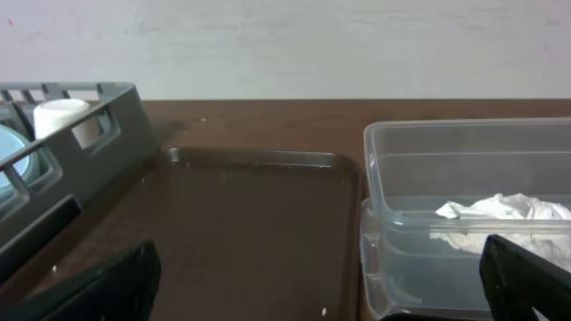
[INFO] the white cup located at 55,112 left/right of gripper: left
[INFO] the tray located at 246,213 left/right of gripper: left
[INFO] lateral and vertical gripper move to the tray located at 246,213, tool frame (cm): left: 7, down: 14
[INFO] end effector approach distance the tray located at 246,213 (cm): 22
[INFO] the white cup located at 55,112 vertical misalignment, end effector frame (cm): down: 5
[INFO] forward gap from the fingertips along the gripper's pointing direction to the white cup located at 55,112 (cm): 28
